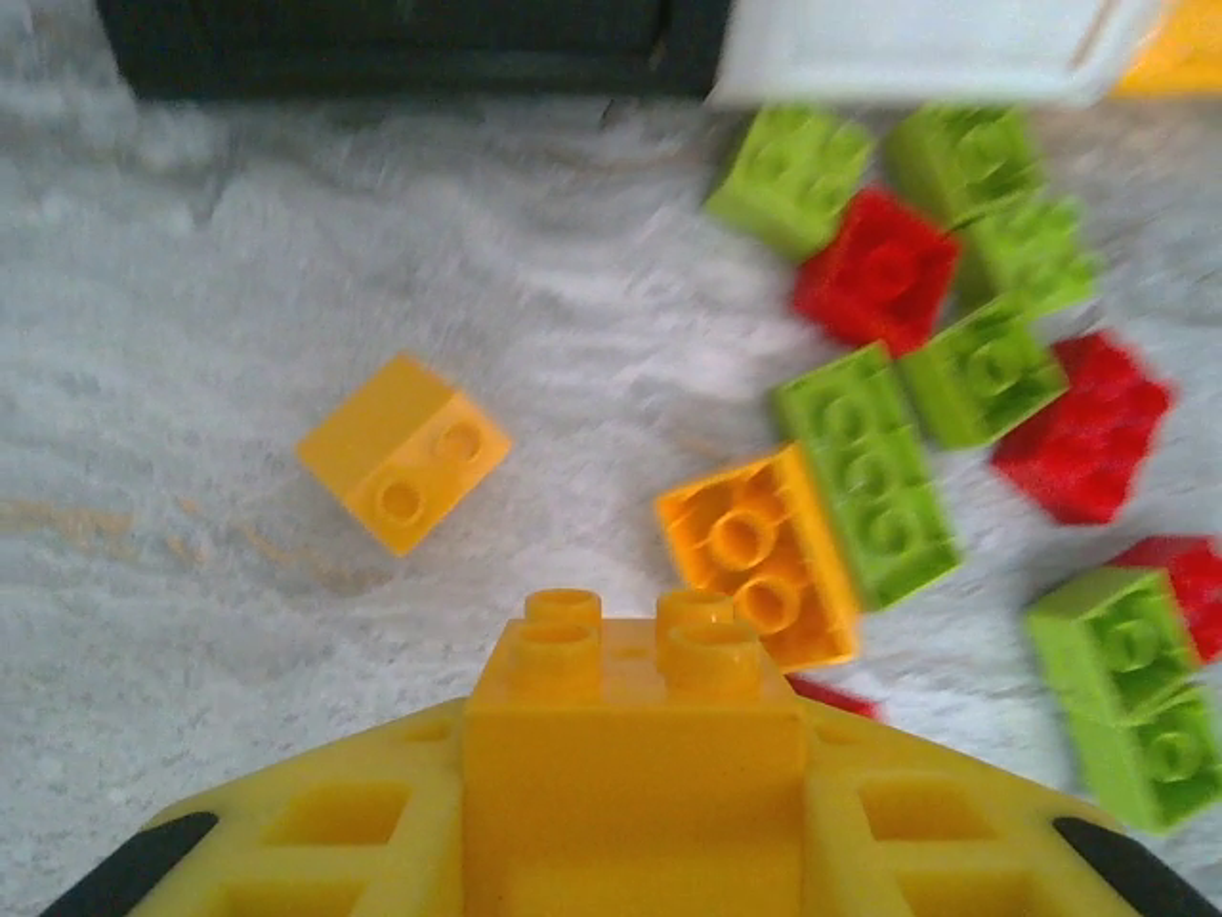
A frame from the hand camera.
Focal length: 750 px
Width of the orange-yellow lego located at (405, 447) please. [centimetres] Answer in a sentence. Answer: From the image, the width of the orange-yellow lego located at (405, 447) is estimated at 3.1 centimetres.
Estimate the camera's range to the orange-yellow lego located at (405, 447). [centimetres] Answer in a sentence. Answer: Seen from the camera, the orange-yellow lego located at (405, 447) lies at a depth of 14.5 centimetres.
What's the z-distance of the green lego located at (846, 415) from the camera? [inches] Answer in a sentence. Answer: From the lens, the green lego located at (846, 415) is about 7.8 inches away.
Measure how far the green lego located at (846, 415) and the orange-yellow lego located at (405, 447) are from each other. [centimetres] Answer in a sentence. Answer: The vector from the green lego located at (846, 415) to the orange-yellow lego located at (405, 447) has a length of 11.5 centimetres.
